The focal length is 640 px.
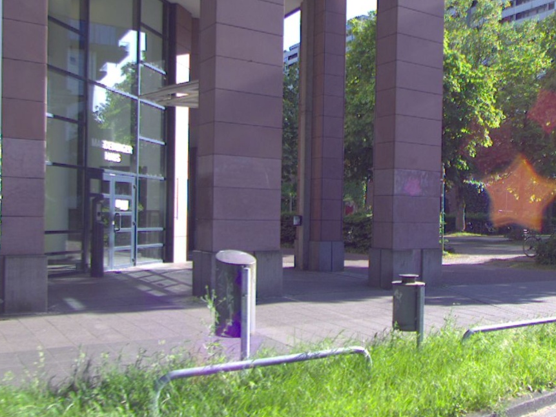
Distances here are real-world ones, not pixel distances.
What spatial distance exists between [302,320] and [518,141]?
2742 centimetres

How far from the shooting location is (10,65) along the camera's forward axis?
8.78 meters

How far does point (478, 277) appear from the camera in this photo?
14023mm

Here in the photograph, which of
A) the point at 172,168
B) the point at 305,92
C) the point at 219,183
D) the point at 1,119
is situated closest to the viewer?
the point at 1,119

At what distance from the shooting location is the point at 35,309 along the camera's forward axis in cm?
878

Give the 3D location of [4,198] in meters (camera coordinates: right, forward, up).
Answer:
(-3.57, 8.71, 0.12)

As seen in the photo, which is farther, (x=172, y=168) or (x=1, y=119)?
(x=172, y=168)

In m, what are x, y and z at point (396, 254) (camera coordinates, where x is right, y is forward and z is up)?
(2.29, 12.10, -0.83)

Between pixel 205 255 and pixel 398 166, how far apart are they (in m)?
4.17

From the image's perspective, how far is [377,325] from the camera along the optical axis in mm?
8253

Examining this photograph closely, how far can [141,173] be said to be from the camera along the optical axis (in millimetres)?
16092

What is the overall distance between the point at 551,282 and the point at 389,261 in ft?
13.4

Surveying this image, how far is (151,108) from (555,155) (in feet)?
82.4

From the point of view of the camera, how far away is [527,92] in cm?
3134

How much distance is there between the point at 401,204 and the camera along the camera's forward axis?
12.2 m

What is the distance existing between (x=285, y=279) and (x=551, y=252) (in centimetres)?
992

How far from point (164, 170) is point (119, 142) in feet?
7.89

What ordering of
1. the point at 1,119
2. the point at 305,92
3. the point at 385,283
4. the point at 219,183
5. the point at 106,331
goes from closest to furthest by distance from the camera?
the point at 106,331
the point at 1,119
the point at 219,183
the point at 385,283
the point at 305,92

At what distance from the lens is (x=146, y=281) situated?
1223 cm

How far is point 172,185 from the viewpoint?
57.0 ft

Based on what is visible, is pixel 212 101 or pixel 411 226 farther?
pixel 411 226

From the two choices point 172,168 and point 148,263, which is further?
point 172,168

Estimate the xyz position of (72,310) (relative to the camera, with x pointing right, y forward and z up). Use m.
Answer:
(-2.77, 8.92, -1.34)
